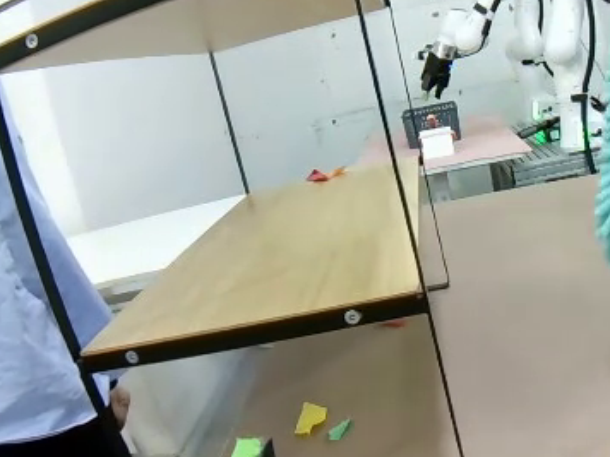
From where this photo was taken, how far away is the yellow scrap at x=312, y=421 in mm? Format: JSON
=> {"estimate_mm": 508}
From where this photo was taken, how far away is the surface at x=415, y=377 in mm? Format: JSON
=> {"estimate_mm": 537}
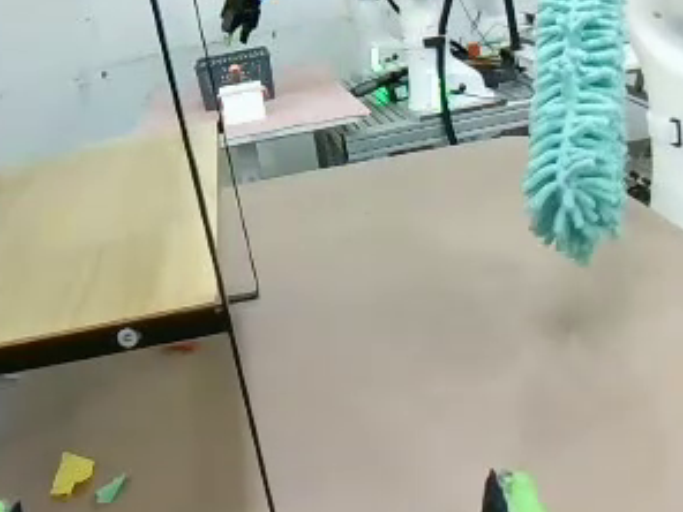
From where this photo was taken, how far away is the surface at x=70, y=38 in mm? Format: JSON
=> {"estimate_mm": 3306}
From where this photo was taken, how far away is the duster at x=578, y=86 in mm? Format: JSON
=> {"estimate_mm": 572}
